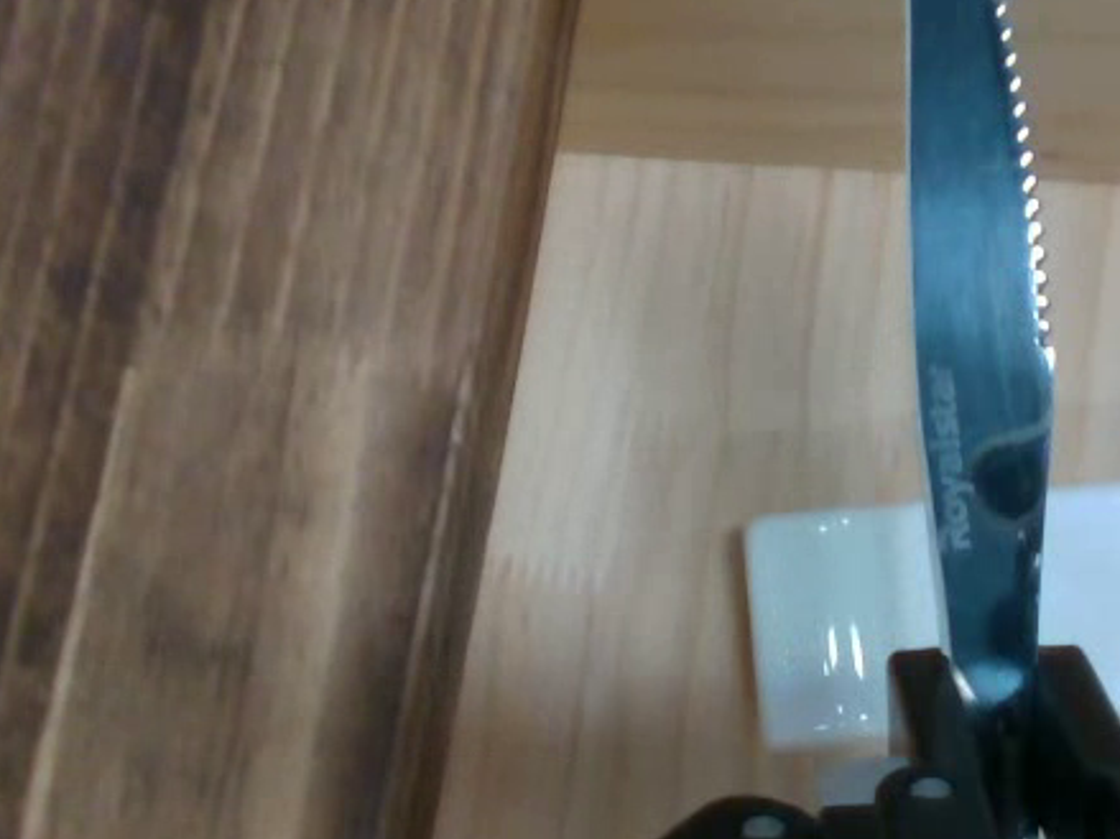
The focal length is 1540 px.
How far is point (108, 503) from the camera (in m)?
0.201
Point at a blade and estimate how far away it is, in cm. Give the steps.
Pixel: (975, 235)
Edges: (914, 325), (1041, 317)
Size in the image = sqrt((1041 - 914)**2 + (325 - 317)**2) = 127 px
True size ~ 1.4 cm
Depth = focal length * true size / size in the image = 1540 * 1.4 / 127 = 17.0 cm
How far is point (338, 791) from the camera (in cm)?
18.7
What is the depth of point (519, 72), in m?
0.206
